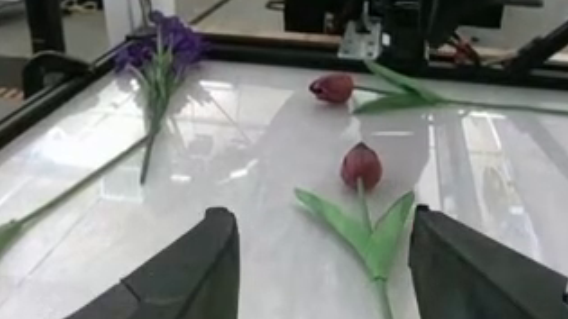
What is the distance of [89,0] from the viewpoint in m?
4.577

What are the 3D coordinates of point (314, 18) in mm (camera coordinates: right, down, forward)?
(55, -254, 1044)

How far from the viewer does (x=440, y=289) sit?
92 mm

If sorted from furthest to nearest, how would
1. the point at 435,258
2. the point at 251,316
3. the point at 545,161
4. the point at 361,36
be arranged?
1. the point at 361,36
2. the point at 545,161
3. the point at 251,316
4. the point at 435,258

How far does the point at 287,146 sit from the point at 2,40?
3631mm

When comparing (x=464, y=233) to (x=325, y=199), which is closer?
(x=464, y=233)

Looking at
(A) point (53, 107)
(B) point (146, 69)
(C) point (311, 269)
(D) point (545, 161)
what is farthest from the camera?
(B) point (146, 69)

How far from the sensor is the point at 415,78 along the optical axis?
74.2cm

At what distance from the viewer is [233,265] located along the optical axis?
9.3 cm

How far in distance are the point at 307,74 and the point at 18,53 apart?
3.181 metres

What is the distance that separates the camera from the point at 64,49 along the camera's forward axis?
2618 millimetres

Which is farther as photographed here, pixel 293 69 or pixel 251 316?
pixel 293 69

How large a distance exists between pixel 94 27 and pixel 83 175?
3.678 meters

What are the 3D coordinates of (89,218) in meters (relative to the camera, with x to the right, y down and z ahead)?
(-0.145, 0.044, 0.435)

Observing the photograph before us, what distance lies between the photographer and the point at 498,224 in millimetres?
449

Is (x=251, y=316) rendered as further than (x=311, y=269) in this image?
No

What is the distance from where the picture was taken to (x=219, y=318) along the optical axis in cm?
8.5

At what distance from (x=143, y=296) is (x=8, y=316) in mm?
314

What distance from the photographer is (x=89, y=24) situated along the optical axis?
3.976 meters

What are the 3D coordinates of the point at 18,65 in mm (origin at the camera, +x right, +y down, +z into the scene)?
(-1496, -529, 3243)

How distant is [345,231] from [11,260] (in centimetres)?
22.7

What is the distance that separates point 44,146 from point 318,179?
25.4cm

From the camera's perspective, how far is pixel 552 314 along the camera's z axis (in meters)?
0.068
